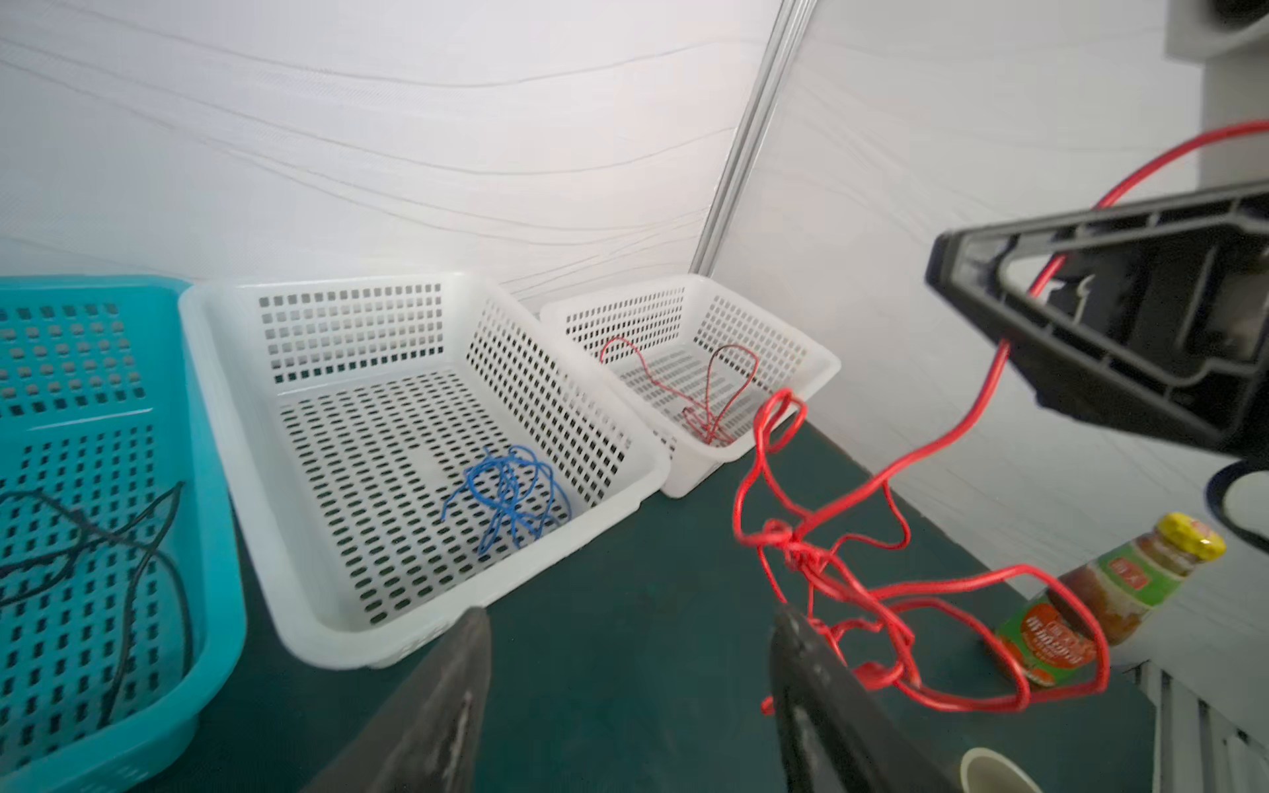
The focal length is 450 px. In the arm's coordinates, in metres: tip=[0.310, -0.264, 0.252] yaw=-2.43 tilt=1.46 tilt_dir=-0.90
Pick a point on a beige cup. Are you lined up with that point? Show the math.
Beige cup: pixel (985, 766)
Going straight down, the gripper lands: below the picture
Offset right in the picture ≈ 0.305 m
Offset up in the picture ≈ 0.059 m
Picture right, in the arm's axes = (cos(yaw), sin(yaw)) = (cos(-2.43), sin(-2.43)) = (-0.757, -0.653)
Picture up, in the arm's axes = (-sin(yaw), cos(yaw)) = (0.653, -0.757)
Move = offset right × picture right + offset up × picture up = 0.305 × (-0.757, -0.653) + 0.059 × (0.653, -0.757) = (-0.192, -0.244) m
New position = tip + move = (0.310, -0.264) + (-0.192, -0.244) = (0.118, -0.508) m
Distance to move = √((-0.192)² + (-0.244)²) = 0.310 m
Lined up (within 0.02 m)? 0.310 ≥ 0.02, so no
